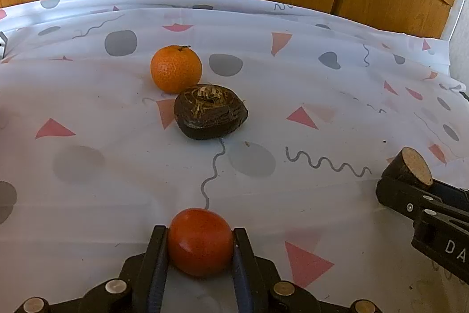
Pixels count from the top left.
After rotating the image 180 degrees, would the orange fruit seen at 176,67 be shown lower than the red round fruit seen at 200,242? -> yes
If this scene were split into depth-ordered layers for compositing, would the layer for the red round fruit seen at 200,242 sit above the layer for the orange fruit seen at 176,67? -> yes
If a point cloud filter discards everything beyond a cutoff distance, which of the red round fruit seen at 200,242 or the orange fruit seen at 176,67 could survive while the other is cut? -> the red round fruit
